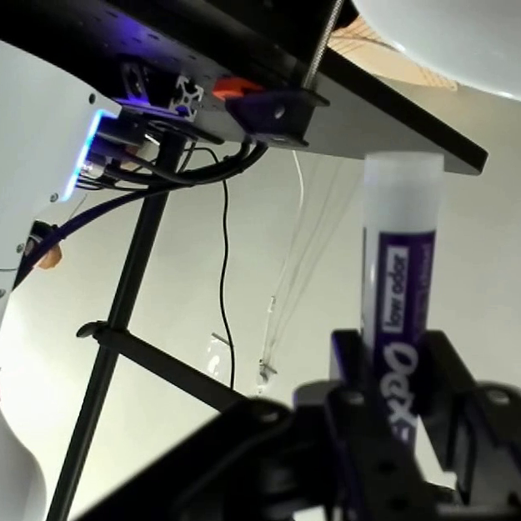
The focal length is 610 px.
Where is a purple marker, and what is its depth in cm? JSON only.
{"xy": [402, 192], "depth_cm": 14.6}
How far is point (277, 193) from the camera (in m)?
1.77
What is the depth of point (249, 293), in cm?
176.7
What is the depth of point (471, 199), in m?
1.31
